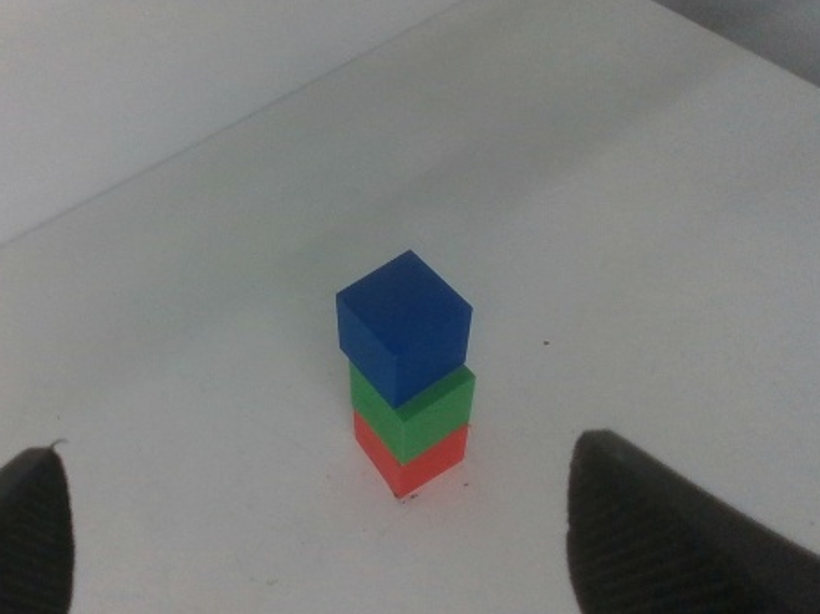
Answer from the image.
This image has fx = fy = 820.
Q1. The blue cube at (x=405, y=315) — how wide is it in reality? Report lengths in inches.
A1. roughly 2.7 in

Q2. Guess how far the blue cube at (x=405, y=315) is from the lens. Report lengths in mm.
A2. Looks like 410 mm.

